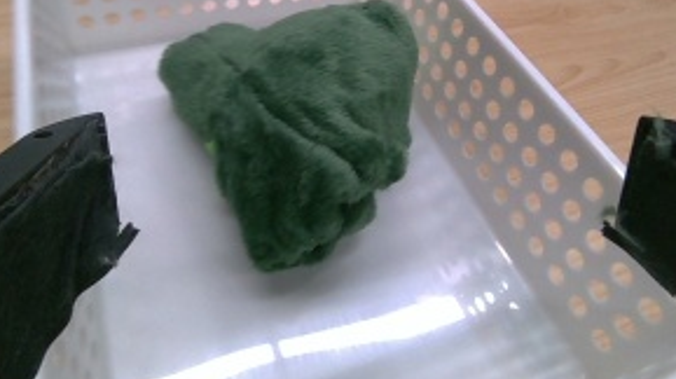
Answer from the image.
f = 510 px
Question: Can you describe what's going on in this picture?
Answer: A fuzzy green cloth lies bunched up in a white plastic basket with round holes in its sides. The basket rests on a wood-grain surface, and two dark gripper fingers show at the left and right edges. Bright light reflects off the basket's shiny bottom.

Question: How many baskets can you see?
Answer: There is one basket.

Question: Give me the depth of the basket @ (29, 19).
Answer: about 8.2 inches

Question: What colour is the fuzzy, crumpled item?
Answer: Dark green

